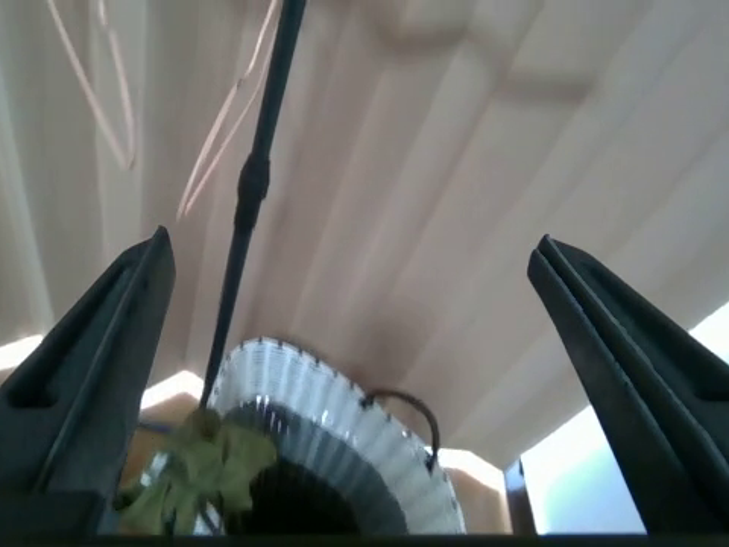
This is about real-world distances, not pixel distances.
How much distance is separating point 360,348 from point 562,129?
593mm

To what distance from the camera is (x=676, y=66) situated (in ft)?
2.156

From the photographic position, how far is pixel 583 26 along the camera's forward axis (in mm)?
646

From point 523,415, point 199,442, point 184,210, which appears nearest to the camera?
point 199,442

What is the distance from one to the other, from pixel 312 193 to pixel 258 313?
336 millimetres

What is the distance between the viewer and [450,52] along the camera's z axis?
25.82 inches

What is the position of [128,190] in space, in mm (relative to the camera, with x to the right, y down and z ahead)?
(-377, -132, 751)

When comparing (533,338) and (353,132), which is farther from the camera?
(533,338)

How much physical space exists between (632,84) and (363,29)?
361 millimetres

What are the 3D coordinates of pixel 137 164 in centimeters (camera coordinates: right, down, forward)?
(-34.6, -16.5, 71.7)

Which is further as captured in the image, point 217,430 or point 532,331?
point 532,331

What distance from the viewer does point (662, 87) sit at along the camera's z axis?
0.673 meters

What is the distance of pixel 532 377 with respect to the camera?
107.0 cm

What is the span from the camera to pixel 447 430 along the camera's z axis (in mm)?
1262

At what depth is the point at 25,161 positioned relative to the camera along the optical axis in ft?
2.257

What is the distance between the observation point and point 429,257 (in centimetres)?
90.4

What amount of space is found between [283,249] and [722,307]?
0.760 meters

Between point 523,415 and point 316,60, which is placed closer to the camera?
point 316,60

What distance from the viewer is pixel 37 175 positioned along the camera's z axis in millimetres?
705

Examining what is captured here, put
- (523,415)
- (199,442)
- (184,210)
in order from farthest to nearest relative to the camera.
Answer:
1. (523,415)
2. (184,210)
3. (199,442)

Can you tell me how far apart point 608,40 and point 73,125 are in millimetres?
719

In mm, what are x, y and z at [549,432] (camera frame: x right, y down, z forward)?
(430, 375, 1204)

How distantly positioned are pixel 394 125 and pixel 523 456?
3.125 feet
